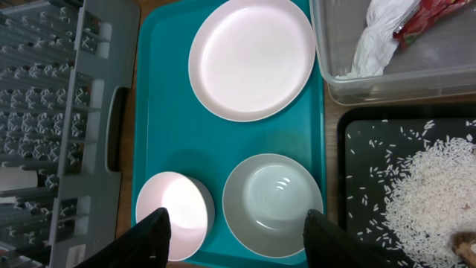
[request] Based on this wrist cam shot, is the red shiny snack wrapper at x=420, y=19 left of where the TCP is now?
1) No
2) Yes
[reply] 1)
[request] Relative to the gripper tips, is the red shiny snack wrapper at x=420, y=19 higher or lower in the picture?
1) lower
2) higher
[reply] 2)
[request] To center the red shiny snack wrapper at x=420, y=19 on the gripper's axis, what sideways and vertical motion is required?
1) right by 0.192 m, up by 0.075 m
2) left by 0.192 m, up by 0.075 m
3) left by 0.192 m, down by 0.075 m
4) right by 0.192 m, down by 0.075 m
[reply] 1)
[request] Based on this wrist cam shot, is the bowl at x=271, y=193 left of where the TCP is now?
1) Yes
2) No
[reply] 2)
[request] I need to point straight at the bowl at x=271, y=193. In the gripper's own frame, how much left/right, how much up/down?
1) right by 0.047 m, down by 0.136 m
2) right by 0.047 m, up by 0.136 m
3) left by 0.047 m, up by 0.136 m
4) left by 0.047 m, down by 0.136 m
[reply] 1)
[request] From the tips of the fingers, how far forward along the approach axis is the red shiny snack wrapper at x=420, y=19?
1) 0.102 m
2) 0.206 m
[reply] 2)
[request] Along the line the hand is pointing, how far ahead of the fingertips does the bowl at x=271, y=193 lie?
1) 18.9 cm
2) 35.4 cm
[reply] 1)
